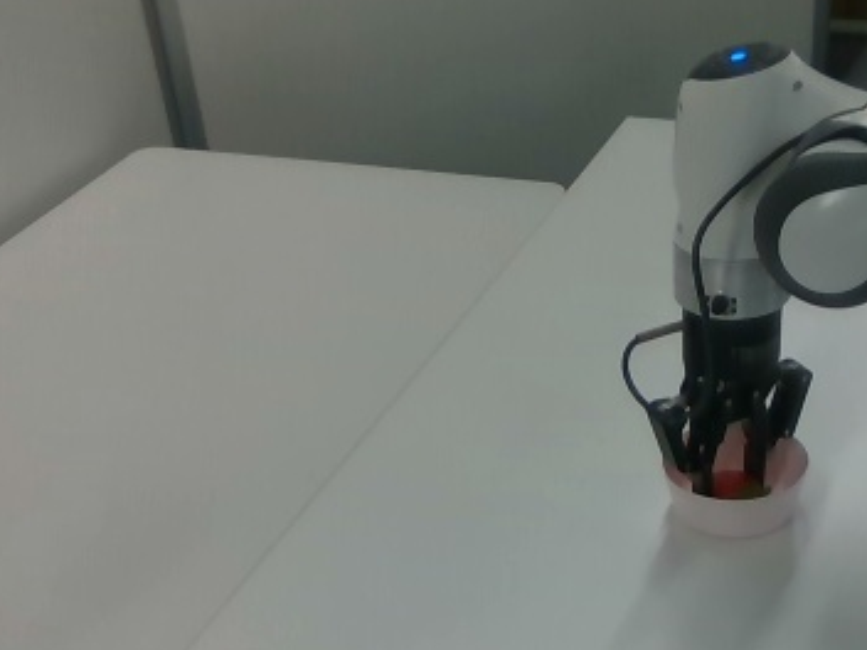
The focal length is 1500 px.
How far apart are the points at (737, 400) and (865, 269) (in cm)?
23.6
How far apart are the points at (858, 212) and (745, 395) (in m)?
0.259
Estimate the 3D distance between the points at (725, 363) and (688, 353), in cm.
3.3
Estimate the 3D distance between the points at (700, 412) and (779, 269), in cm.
20.6
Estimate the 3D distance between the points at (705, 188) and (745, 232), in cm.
4.3
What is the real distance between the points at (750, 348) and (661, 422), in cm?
8.8
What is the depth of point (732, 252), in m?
1.050
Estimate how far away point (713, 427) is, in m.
1.154
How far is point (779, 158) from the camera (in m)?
1.017
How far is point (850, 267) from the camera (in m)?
0.933
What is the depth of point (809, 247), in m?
0.933
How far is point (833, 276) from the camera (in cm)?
94.0
